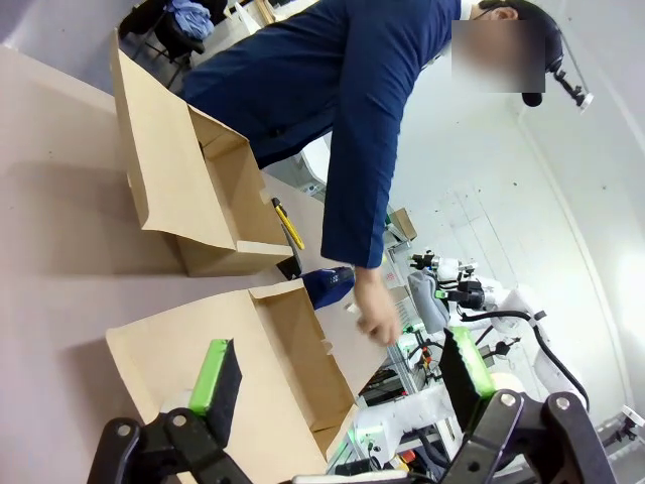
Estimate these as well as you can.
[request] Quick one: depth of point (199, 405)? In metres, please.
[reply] 0.096 metres
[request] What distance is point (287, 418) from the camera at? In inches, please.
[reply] 14.8 inches
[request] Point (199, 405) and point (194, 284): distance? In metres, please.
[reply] 0.399 metres
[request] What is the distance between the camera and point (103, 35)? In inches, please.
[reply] 59.6 inches
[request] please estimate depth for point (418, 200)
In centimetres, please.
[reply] 335.2 centimetres
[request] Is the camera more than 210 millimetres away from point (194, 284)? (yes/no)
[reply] yes
